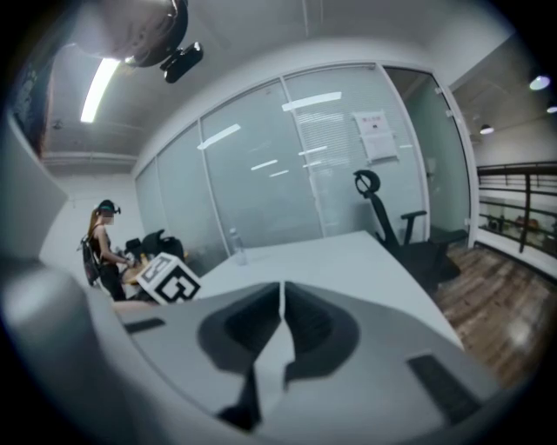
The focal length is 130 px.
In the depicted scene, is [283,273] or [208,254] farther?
[208,254]

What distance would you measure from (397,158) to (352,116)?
22.13 inches

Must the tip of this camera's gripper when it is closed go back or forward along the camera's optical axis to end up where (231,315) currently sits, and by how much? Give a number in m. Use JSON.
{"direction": "back", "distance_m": 0.045}

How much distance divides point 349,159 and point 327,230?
666mm

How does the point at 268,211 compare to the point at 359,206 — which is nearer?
the point at 359,206

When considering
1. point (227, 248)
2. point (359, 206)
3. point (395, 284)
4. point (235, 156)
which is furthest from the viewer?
point (227, 248)

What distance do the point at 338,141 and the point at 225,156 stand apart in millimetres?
1128

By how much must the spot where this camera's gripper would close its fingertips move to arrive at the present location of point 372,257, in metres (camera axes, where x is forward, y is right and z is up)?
(0.381, 0.401, -0.108)

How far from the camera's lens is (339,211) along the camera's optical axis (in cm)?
110.3

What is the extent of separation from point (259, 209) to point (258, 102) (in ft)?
3.688

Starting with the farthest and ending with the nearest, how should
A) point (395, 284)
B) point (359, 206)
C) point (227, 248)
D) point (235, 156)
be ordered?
1. point (227, 248)
2. point (235, 156)
3. point (359, 206)
4. point (395, 284)

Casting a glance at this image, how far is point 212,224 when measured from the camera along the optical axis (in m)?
1.459

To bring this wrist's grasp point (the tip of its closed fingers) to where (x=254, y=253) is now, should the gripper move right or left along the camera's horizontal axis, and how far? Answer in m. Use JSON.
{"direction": "left", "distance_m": 0.197}

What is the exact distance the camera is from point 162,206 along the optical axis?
5.517 ft

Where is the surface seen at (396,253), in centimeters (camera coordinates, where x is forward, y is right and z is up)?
(59.8, 65.9, -18.9)

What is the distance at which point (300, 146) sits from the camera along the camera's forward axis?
1.073 m

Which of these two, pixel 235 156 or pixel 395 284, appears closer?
pixel 395 284

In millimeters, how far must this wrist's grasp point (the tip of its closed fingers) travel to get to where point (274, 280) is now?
487

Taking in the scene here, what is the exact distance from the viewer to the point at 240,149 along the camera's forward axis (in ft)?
3.963

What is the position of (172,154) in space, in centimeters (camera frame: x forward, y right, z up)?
(145.0, -157.9, 96.4)

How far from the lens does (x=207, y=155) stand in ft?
4.312

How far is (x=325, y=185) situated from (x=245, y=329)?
1.164m

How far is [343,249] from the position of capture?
66.0 centimetres

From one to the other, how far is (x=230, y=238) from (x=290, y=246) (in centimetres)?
83.2

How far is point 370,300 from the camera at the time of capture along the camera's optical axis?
0.964ft

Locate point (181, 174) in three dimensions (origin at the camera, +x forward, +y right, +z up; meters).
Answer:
(1.461, -1.355, 0.628)

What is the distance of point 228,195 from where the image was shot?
1337 mm
